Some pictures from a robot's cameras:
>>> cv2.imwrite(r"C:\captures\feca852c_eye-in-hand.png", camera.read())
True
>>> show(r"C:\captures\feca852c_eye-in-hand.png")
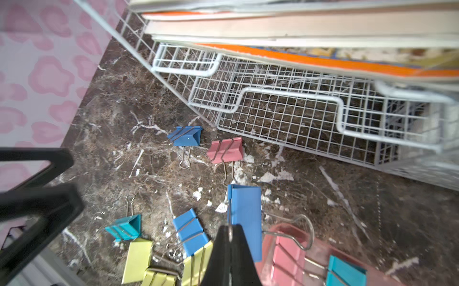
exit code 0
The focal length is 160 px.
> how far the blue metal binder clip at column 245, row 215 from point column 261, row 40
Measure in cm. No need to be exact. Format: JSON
{"estimate_cm": 11}
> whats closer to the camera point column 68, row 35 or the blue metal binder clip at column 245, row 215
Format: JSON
{"estimate": "blue metal binder clip at column 245, row 215"}
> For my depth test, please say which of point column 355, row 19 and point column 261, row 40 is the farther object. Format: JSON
{"estimate": "point column 261, row 40"}
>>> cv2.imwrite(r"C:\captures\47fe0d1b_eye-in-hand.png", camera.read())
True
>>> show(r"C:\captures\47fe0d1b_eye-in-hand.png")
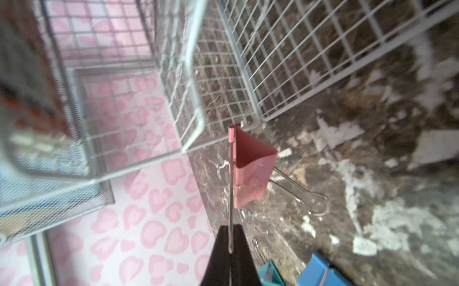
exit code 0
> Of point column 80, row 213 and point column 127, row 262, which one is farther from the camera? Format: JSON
{"estimate": "point column 127, row 262"}
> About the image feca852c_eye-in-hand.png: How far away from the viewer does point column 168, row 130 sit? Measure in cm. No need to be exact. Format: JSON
{"estimate_cm": 31}
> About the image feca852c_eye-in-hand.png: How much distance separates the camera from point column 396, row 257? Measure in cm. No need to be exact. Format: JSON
{"estimate_cm": 17}
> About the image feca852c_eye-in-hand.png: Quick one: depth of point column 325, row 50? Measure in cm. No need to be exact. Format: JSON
{"estimate_cm": 8}
